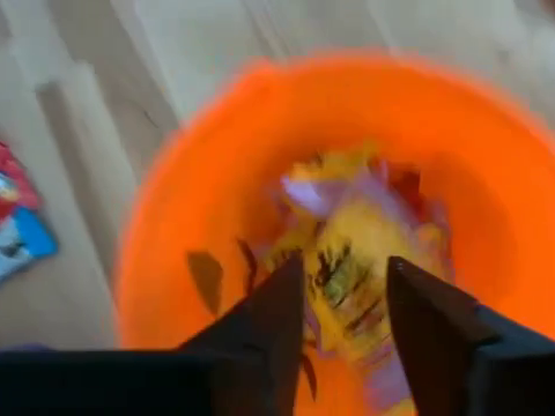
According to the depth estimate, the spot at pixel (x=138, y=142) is 0.250 m from the camera.
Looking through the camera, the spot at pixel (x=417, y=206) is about 0.152 m away.
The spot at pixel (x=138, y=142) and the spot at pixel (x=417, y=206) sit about 0.182 m from each other.
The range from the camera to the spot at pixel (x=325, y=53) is 0.224 m.
